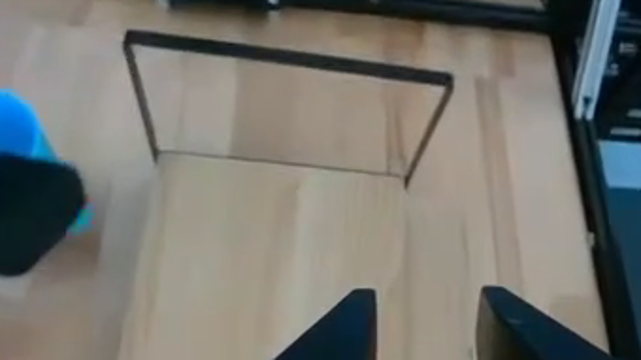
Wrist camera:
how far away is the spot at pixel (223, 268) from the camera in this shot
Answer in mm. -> About 457 mm from the camera.
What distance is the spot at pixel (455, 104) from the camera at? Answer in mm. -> Depth: 612 mm.
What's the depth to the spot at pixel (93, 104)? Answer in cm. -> About 56.6 cm.
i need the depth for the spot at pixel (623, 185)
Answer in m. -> It's 1.553 m away.
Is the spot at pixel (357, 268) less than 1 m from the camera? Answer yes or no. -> yes
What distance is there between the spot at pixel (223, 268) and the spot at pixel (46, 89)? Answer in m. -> The distance is about 0.252 m.
